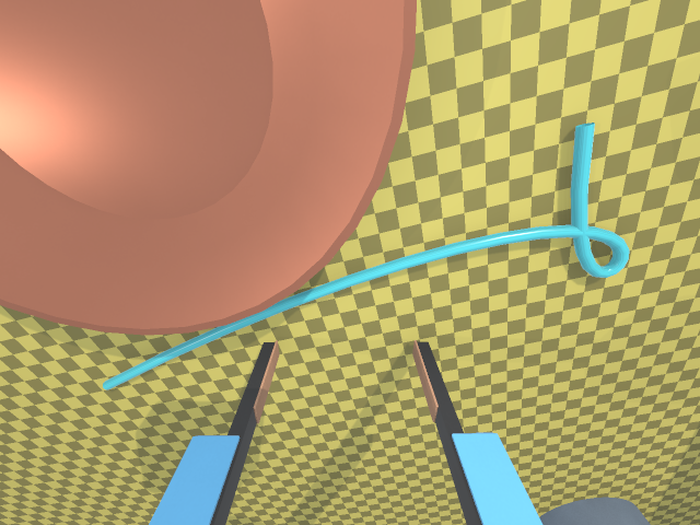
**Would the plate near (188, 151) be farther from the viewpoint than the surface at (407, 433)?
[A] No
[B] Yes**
A

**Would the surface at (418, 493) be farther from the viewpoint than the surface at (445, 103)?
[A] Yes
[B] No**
A

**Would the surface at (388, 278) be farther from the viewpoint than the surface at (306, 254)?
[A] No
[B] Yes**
B

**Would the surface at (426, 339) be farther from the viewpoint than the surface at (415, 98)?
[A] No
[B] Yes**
B

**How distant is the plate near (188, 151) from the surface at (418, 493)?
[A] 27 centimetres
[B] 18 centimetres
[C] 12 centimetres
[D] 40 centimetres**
A

